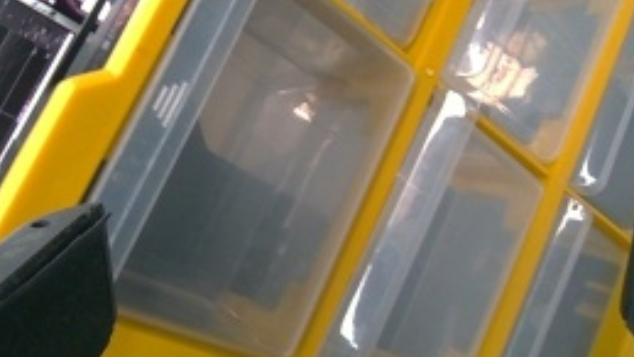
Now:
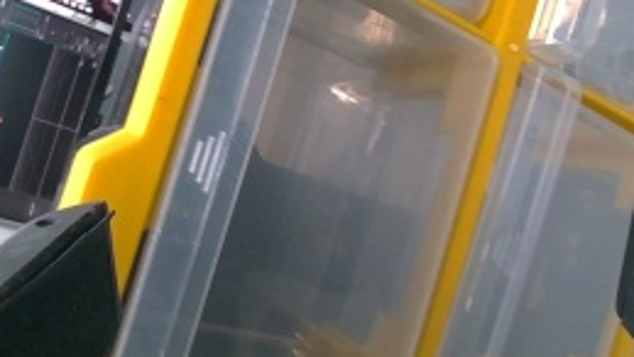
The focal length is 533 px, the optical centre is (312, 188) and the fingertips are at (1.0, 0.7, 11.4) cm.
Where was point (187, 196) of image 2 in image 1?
[148, 128]
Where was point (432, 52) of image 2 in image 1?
[365, 68]
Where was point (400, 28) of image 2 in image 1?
[342, 43]
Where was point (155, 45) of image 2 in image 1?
[140, 9]
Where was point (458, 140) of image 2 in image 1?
[373, 143]
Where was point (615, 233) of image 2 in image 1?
[498, 248]
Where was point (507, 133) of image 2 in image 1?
[415, 142]
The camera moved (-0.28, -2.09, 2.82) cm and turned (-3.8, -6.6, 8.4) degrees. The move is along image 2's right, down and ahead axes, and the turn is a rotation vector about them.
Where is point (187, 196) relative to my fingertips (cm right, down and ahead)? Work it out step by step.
Same point in image 1: (148, 128)
Lens distortion: small
With the camera's turn undone = (148, 128) rotated by (3.8, 6.6, -8.4) degrees = (203, 114)
Shift in y = 114 - 196 = -82 px
Pixels from centre = 114 - 188 = -74 px
Depth = (focal length × move down - pixels from centre × move ahead) / shift = (533 × (-2.09) - (-74) × 2.82) / (-82) = (-1113.97 - (-208.68)) / (-82) = -905.29 / (-82) = 11.0 cm
Right of the camera = (x - centre x) × depth / focal length = (187 - 312) × 11.0 / 533 = -2.6 cm
Down from the camera = (y - centre y) × depth / focal length = (196 - 188) × 11.0 / 533 = 0.2 cm
From the fingertips = (right, down, depth) - fingertips = (-2.6, 0.2, 11.0) - (1.0, 0.7, 11.4) = (-3.6, -0.5, -0.4) cm
Would closing now pinch that exact spot? maybe
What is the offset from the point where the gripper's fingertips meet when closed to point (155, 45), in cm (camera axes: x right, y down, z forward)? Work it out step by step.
Same point in image 1: (140, 9)
Lens distortion: small
With the camera's turn undone = (140, 9) rotated by (3.8, 6.6, -8.4) degrees = (176, -2)
Shift in y = -2 - 45 = -47 px
Pixels from centre = -2 - 188 = -190 px
Depth = (focal length × move down - pixels from centre × move ahead) / shift = (533 × (-2.09) - (-190) × 2.82) / (-47) = (-1113.97 - (-535.8)) / (-47) = -578.17 / (-47) = 12.3 cm
Right of the camera = (x - centre x) × depth / focal length = (155 - 312) × 12.3 / 533 = -3.6 cm
Down from the camera = (y - centre y) × depth / focal length = (45 - 188) × 12.3 / 533 = -3.3 cm
From the fingertips = (right, down, depth) - fingertips = (-3.6, -3.3, 12.3) - (1.0, 0.7, 11.4) = (-4.6, -4.0, 0.9) cm
Would closing now pinch that exact spot? no
